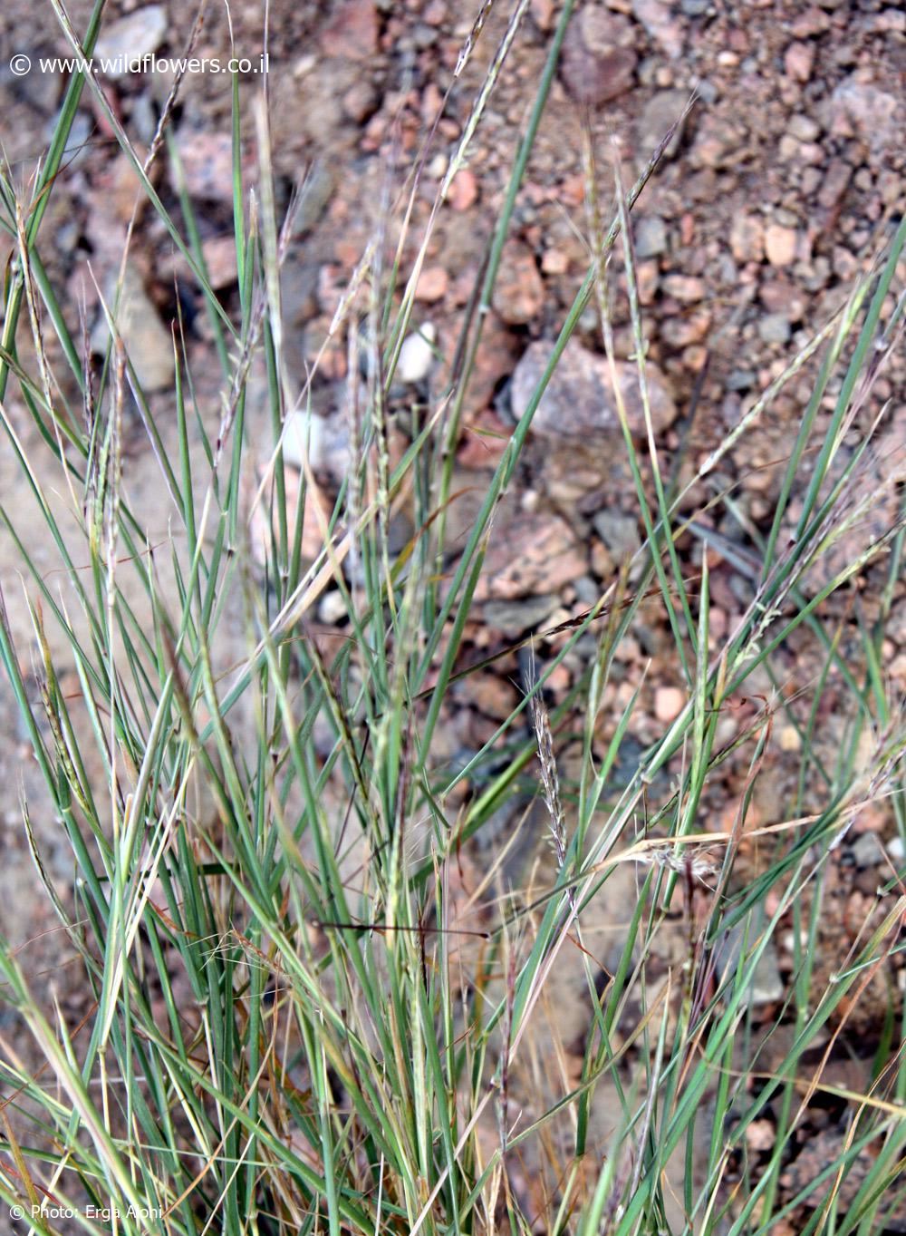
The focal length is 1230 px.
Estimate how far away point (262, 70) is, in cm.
50.1
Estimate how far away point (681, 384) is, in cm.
48.5
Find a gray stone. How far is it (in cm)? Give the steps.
Location: (586, 394)
Edge pixels: (511, 384), (675, 407)
Apparent size = √((675 − 511)² + (407 − 384)²) = 166 px
Physical size ≈ 6.5 cm
Distance from the camera = focal length × physical size / apparent size = 1230 × 6.5 / 166 = 48.2 cm
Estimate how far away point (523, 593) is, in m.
0.486
